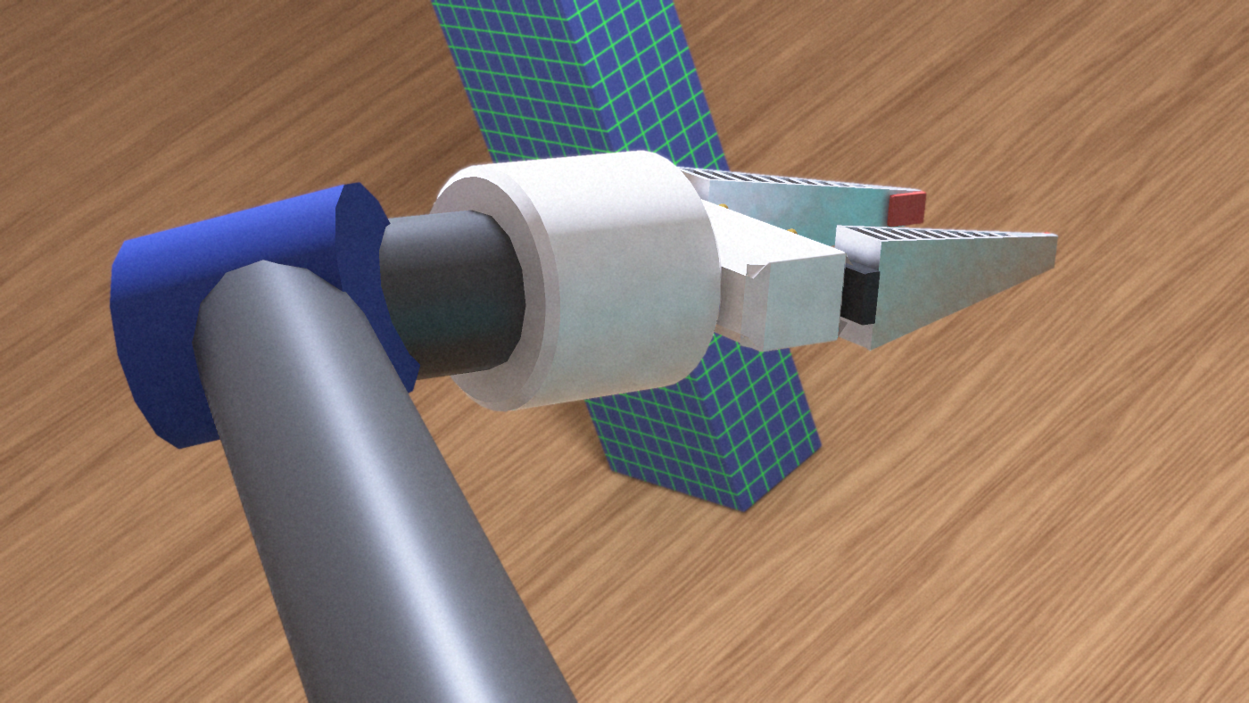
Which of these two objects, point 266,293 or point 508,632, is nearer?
point 508,632

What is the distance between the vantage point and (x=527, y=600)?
2323mm

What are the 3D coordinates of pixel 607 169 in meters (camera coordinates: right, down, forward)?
(-0.005, -0.054, 0.765)

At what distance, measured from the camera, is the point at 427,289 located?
722 millimetres

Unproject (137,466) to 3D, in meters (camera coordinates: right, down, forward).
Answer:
(-0.521, 0.123, 2.787)

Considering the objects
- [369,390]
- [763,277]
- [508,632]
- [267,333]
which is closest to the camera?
[508,632]

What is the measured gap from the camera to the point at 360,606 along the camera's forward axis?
0.49 metres

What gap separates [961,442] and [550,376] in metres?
1.61

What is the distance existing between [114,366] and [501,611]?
102.10 inches

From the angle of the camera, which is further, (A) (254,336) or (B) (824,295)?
(B) (824,295)

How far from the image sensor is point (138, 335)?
0.69m

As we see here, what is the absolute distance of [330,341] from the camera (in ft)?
2.06

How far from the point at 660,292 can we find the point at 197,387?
0.459 feet

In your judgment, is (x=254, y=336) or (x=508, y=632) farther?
(x=254, y=336)

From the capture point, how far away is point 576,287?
0.74 meters

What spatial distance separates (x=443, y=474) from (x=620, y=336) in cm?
19.4

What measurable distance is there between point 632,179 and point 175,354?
14.9 cm

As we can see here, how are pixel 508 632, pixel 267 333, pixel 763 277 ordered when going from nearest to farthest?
pixel 508 632, pixel 267 333, pixel 763 277

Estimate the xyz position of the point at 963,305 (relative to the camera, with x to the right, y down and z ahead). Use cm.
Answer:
(10.7, -1.4, 82.1)

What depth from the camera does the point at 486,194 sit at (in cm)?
75.1

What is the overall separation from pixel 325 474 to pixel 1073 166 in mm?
2216

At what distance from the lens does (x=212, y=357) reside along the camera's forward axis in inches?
25.98

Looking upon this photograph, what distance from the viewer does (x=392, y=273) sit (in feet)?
2.35
